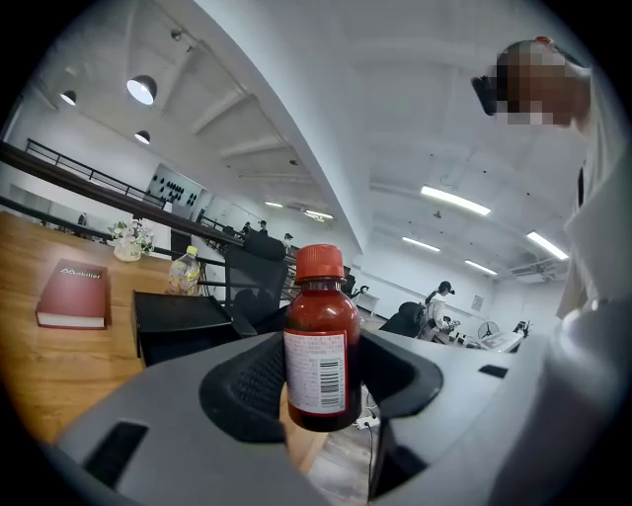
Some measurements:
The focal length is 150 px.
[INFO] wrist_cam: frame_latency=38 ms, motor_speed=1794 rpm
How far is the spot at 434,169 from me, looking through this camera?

7.1 feet

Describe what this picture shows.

A gripper holds a small dark-red bottle with a red cap in a bright white workspace, with a wooden table holding a red book and a vase of flowers on the left and a person with a blurred face on the right.

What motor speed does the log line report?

1794 rpm

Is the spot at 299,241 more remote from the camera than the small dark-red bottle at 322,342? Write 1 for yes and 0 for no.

1

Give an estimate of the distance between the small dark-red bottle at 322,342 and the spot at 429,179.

12.0 feet

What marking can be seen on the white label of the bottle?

The label has a black barcode along with small printed text.

